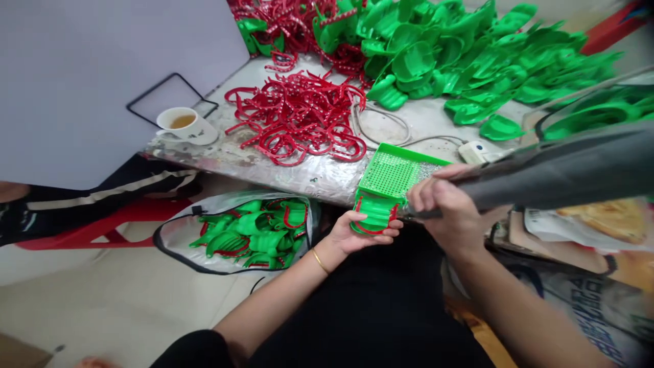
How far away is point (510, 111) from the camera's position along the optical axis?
0.476m

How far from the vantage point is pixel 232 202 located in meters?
0.463

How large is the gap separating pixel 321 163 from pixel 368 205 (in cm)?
16.1

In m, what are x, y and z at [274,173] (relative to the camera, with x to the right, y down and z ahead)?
(-0.124, -0.027, 0.359)

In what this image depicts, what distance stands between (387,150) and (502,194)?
0.888 feet

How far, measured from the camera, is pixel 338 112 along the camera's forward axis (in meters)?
0.373

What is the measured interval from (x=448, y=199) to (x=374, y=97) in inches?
17.03

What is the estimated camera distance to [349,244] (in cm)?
28.7

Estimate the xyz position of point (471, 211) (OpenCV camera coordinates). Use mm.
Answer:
(114, 31, 130)

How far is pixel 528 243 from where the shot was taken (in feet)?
1.050

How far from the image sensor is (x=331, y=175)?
36.2 cm

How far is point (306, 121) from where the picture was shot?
0.387 m

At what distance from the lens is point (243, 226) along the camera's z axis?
45.5 cm

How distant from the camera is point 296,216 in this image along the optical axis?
1.534ft

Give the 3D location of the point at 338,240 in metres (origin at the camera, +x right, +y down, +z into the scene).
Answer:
(0.014, 0.141, 0.293)

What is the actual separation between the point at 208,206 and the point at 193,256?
0.168 m

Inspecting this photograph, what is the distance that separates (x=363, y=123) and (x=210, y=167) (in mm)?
395

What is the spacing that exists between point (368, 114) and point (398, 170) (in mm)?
223
